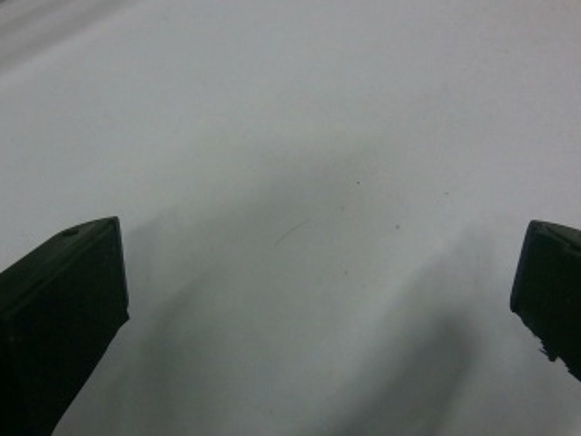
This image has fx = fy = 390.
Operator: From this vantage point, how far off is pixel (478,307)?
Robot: It's 108 millimetres away.
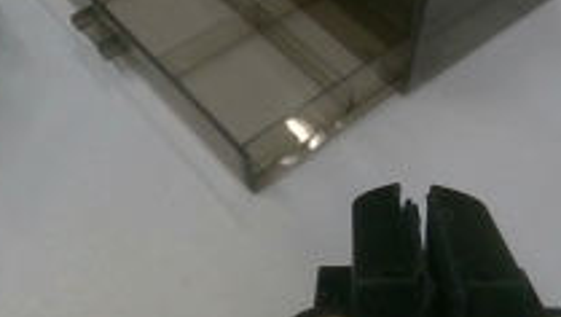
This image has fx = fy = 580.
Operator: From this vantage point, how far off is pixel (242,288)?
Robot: It's 239 millimetres away.
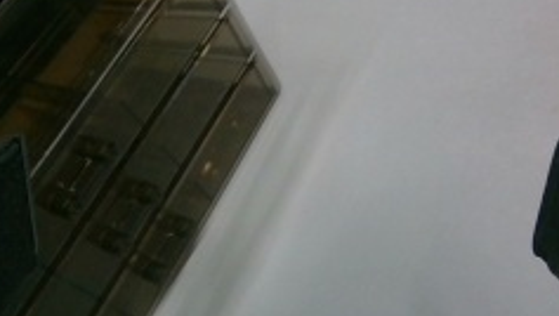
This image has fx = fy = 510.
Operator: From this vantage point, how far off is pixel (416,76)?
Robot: It's 275 millimetres away.
